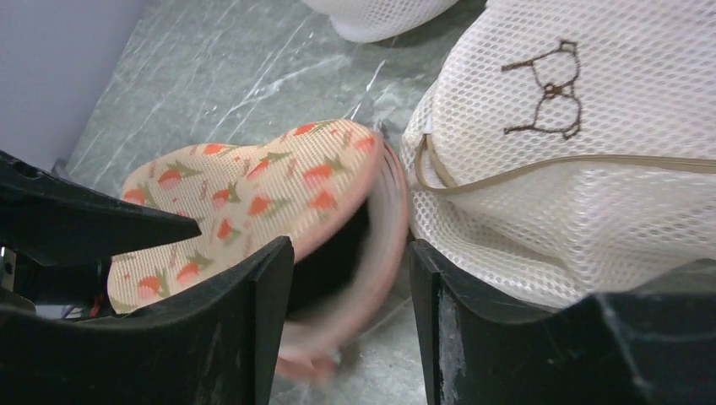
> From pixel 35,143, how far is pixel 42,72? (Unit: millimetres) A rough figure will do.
116
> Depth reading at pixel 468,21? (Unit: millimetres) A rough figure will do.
280
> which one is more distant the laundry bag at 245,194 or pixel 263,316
laundry bag at 245,194
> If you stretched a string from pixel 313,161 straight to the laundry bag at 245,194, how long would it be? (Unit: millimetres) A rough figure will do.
68
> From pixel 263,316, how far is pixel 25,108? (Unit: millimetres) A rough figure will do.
688
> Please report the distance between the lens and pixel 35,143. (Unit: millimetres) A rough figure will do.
584
